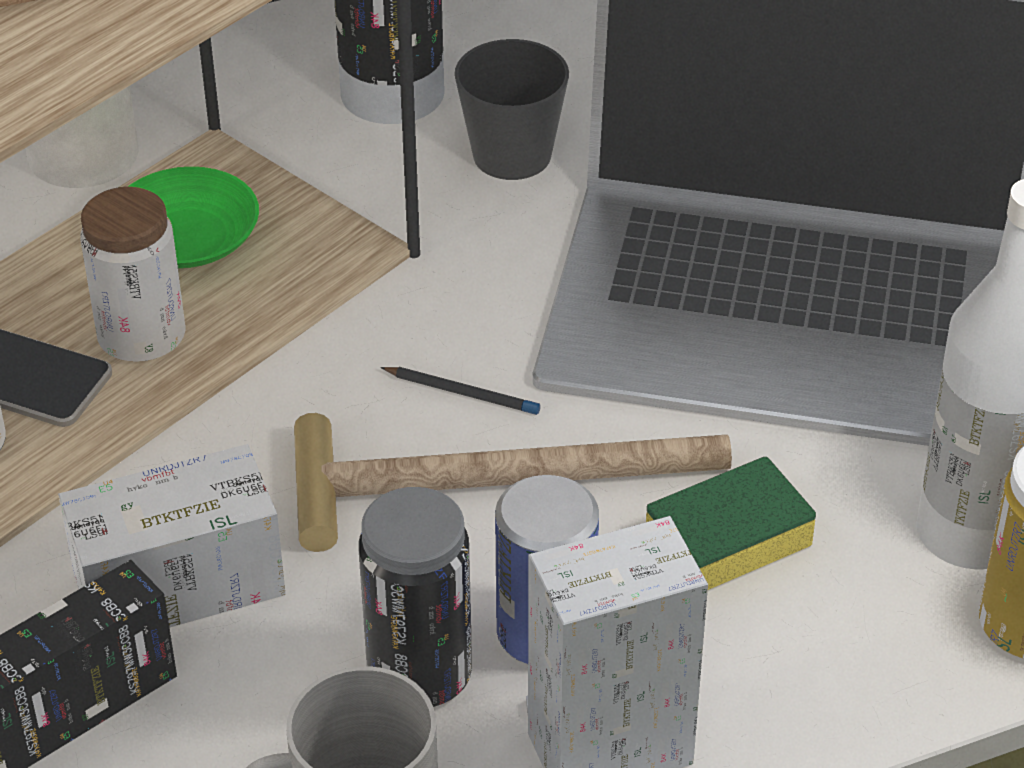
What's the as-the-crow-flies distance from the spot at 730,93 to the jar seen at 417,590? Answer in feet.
1.9 ft

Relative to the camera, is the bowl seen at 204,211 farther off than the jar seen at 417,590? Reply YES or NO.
YES

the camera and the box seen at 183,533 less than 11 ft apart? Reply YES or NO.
YES

